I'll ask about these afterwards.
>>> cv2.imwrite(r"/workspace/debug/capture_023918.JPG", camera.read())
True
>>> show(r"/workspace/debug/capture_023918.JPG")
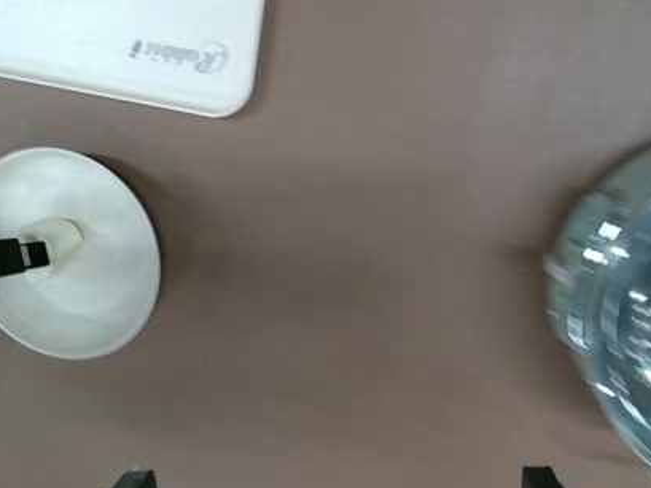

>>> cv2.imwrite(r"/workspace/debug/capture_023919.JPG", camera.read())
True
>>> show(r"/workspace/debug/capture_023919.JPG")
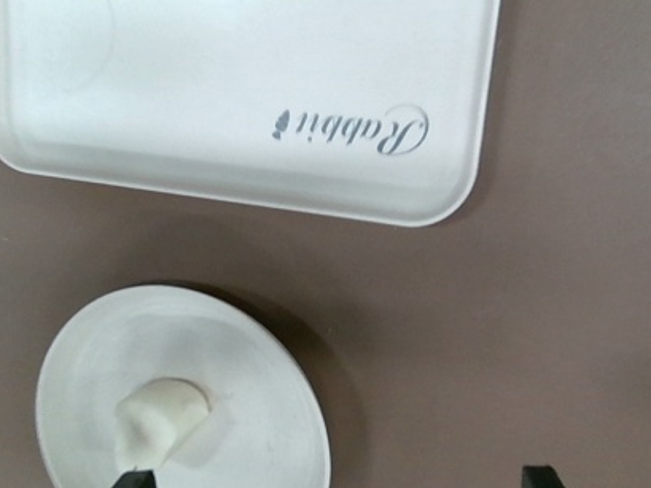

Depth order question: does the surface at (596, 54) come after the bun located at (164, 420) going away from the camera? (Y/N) N
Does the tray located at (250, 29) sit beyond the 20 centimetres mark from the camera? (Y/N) Y
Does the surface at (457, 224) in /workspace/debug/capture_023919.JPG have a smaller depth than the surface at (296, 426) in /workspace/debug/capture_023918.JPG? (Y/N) Y
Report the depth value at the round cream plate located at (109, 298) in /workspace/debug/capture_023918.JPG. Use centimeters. 60.6
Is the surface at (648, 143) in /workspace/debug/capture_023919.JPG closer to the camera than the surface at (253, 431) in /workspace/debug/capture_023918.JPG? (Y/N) Y
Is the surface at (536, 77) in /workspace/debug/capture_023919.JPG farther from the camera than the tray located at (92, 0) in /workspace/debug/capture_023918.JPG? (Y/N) N
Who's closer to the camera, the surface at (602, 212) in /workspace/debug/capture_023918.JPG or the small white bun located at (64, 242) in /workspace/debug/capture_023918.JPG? surface at (602, 212) in /workspace/debug/capture_023918.JPG
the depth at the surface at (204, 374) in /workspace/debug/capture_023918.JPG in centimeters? 60.8
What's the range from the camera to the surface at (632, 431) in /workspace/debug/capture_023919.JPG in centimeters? 31.8
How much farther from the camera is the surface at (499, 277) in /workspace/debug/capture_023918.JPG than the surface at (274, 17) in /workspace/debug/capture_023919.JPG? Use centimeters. 18.6
